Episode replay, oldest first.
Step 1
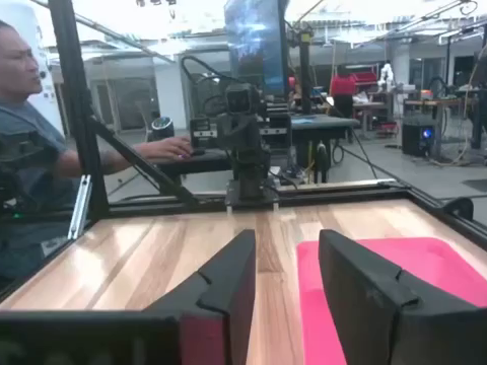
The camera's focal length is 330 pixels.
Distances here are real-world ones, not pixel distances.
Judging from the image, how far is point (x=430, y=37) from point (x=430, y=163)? 1.96 meters.
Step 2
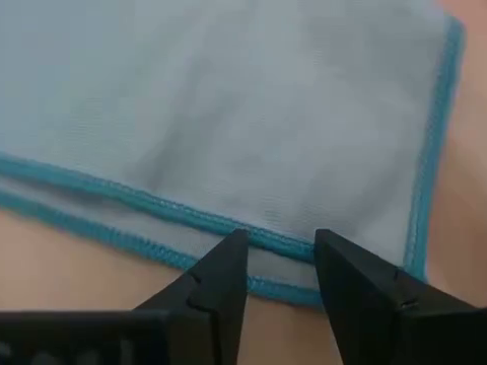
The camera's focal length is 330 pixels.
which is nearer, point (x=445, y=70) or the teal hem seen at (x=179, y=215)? The teal hem seen at (x=179, y=215).
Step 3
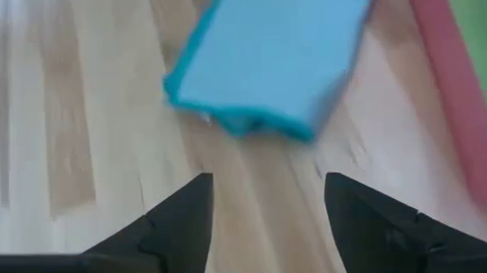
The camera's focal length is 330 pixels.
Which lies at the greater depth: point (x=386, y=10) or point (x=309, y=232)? Point (x=386, y=10).
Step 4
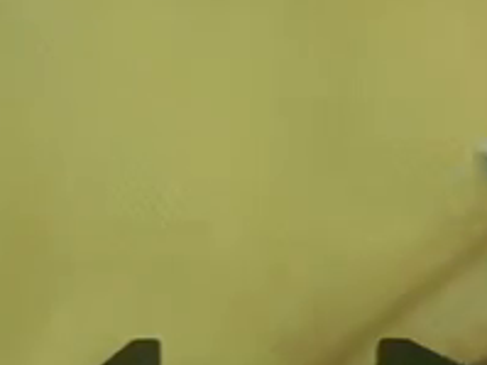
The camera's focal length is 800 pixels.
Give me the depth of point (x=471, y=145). 0.13 meters.
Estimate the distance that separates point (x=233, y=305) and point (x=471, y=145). 0.05 meters.
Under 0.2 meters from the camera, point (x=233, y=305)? Yes.
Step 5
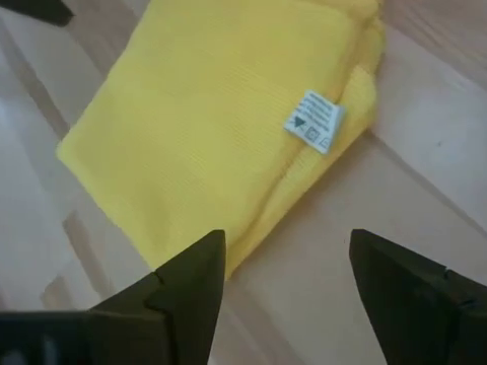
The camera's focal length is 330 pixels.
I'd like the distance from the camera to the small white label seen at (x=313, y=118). 0.14 meters.
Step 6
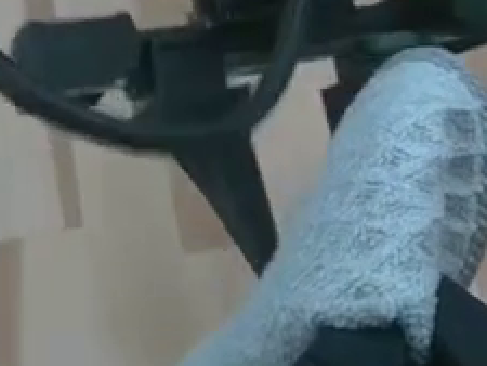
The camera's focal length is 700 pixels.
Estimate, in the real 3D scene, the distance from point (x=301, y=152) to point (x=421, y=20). 0.13 meters.
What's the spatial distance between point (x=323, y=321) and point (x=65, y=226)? 0.28 meters.
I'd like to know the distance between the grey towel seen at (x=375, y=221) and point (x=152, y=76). 0.14 meters.
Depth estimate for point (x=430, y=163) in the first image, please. 4.58 meters.
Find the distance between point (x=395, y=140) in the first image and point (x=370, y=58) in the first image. 1.40 meters.
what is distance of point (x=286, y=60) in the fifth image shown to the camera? 0.16 meters.
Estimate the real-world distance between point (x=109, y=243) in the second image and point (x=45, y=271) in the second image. 0.02 meters.
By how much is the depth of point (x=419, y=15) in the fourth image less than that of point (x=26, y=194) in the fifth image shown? 0.11 meters.
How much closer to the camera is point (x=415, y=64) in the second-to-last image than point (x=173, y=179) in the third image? 0.12 meters.
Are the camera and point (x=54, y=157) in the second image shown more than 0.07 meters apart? Yes.
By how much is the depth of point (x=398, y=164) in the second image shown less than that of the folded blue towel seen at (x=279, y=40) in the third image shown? 0.14 meters.
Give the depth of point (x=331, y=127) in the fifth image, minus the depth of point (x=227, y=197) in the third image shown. -0.11 meters.
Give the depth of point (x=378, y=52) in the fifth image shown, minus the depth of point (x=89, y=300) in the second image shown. 0.05 meters.
